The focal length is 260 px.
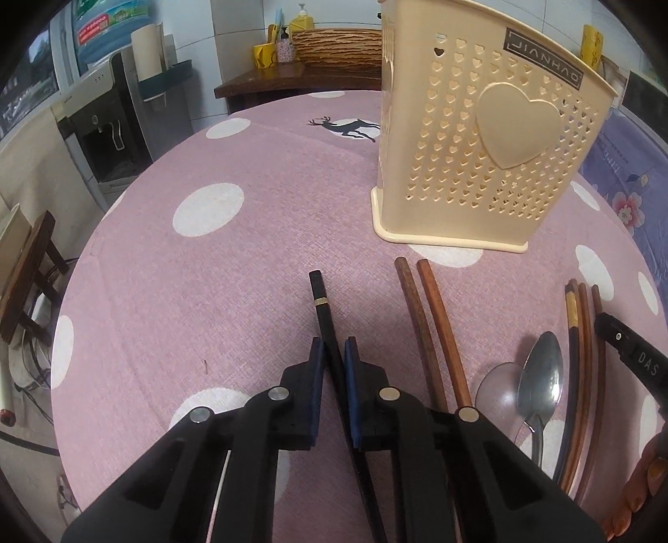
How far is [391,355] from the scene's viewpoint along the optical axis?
12.7 centimetres

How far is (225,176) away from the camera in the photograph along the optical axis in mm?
224

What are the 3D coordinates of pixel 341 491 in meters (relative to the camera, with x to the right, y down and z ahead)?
(0.003, 0.097, 0.088)

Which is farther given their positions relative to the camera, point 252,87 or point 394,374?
point 252,87

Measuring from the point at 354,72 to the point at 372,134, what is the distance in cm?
47.3

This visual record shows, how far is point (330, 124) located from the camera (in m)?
0.29

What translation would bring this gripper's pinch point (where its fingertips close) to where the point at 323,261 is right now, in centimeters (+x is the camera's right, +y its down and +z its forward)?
(-0.7, -4.7, 3.1)

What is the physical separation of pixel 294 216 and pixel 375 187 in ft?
0.24

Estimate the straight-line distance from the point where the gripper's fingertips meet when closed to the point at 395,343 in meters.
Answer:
0.03

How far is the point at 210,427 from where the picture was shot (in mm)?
59

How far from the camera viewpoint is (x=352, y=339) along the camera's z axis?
0.11m

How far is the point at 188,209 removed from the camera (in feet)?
0.65

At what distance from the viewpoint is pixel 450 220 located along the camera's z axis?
0.15 m

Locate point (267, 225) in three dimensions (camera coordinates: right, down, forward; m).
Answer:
(-0.049, -0.040, 0.181)

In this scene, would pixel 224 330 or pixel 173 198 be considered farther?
pixel 173 198

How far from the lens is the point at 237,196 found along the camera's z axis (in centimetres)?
20.3

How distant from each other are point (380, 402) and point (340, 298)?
0.266ft

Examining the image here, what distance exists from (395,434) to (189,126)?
3.345 feet

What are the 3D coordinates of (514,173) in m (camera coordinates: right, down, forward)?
(0.104, -0.062, 0.112)

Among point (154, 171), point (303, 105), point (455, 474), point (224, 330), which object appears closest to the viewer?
point (455, 474)

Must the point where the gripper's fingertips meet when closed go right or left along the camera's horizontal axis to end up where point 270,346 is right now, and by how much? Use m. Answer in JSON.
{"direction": "left", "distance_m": 0.034}

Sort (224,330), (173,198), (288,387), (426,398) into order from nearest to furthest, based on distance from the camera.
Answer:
(288,387) < (426,398) < (224,330) < (173,198)

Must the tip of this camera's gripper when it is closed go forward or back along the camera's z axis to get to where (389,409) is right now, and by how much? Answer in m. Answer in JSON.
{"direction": "back", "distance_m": 0.062}

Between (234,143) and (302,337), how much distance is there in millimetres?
263

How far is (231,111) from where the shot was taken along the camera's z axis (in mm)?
667

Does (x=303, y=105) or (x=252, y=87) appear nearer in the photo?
(x=303, y=105)

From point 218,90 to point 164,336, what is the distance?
76.1cm
